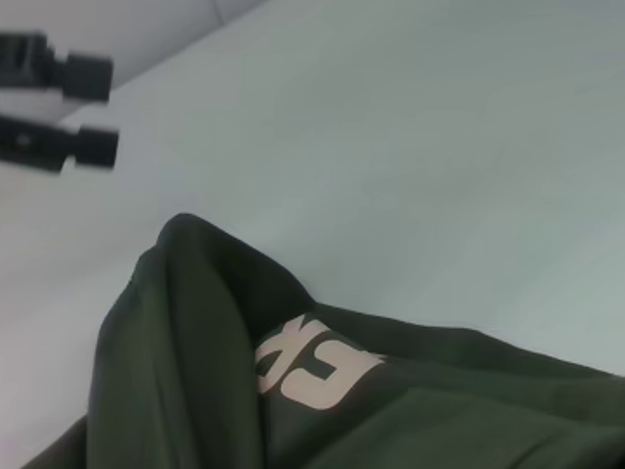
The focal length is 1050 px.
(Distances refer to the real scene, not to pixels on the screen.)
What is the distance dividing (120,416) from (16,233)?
392 millimetres

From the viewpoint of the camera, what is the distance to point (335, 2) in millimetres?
1018

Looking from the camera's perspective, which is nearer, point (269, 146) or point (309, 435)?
point (309, 435)

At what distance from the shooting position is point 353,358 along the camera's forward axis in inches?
16.52

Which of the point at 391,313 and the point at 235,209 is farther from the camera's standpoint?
the point at 235,209

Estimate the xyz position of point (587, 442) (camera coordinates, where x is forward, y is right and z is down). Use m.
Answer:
(0.291, 0.077, 0.058)

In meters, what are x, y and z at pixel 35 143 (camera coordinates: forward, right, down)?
(0.518, -0.131, -0.044)

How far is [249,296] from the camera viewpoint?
0.477m

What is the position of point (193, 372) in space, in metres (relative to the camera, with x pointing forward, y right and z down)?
(0.415, -0.045, 0.053)

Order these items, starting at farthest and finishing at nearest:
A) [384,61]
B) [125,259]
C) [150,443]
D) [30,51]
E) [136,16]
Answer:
1. [136,16]
2. [384,61]
3. [125,259]
4. [30,51]
5. [150,443]

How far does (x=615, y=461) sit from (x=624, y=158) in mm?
311

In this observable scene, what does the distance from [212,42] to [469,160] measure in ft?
1.547

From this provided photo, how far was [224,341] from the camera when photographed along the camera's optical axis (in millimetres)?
432

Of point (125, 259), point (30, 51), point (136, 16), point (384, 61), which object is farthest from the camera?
point (136, 16)

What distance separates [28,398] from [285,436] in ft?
0.698

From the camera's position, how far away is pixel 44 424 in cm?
53.1

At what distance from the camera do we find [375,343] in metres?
0.492

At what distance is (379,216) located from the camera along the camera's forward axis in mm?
605

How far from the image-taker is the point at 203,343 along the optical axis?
42.8 centimetres

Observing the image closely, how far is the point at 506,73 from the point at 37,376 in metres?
0.368

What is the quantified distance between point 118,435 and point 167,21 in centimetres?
71.3

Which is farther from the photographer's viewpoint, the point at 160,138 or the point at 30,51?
the point at 160,138

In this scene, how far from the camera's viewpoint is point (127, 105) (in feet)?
3.097
